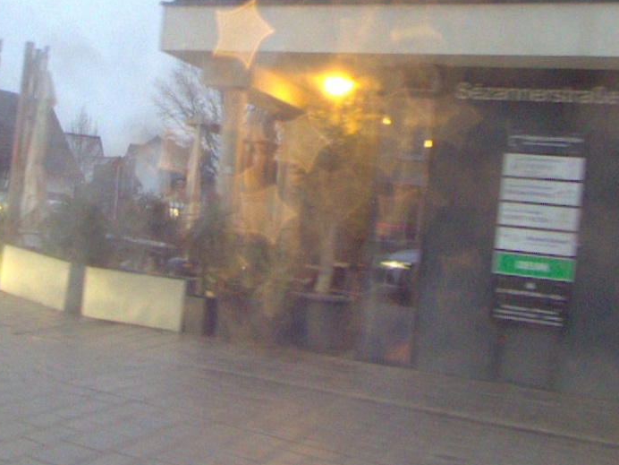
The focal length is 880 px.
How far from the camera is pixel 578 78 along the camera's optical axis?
342 inches

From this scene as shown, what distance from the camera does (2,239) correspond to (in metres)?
10.7

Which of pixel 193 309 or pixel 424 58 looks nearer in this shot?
pixel 424 58

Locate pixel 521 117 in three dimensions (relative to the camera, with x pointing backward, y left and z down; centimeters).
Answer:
(-878, -196, -105)

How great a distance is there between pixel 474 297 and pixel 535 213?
0.94 metres

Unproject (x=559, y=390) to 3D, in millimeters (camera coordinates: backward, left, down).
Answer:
(-8683, -2260, 1401)

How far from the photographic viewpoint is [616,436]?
27.7 feet

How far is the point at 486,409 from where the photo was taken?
7560 millimetres

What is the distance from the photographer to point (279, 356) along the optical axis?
9.13 metres

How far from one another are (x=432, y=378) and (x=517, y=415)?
1.43m

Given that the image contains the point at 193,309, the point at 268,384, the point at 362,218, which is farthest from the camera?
the point at 362,218

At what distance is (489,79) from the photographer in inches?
349

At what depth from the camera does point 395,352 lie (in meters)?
9.42

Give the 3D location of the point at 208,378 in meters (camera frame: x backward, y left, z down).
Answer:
(-7.28, 0.84, 1.16)

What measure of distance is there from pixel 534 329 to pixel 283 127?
4929 mm

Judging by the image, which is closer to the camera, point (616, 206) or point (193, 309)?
point (616, 206)

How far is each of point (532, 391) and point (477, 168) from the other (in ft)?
6.80

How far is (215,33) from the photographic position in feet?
29.6

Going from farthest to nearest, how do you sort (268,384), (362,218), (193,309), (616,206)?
(362,218) → (193,309) → (616,206) → (268,384)

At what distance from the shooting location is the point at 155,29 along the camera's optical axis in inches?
358

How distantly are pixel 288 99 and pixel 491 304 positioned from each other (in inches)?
140

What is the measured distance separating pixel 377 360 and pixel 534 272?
5.69 ft

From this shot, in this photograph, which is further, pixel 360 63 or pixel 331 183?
pixel 331 183
